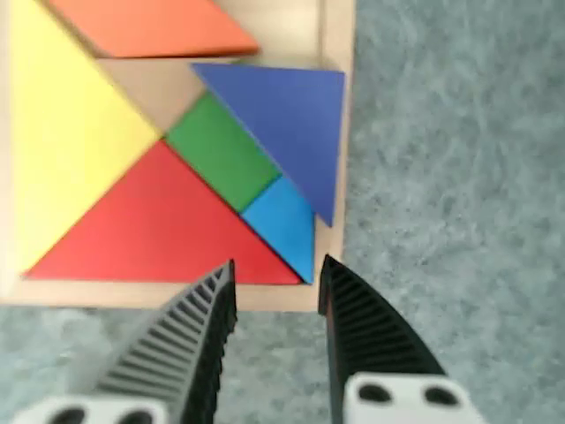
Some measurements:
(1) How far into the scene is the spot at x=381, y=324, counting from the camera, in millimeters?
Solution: Approximately 94 millimeters.
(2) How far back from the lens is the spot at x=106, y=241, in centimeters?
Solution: About 13.8 centimeters from the camera.
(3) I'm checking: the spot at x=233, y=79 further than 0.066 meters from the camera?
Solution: yes
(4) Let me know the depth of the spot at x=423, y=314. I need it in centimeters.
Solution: About 14.9 centimeters.
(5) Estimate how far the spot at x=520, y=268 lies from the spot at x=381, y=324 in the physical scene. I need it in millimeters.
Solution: roughly 81 millimeters
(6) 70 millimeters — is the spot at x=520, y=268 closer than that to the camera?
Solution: no
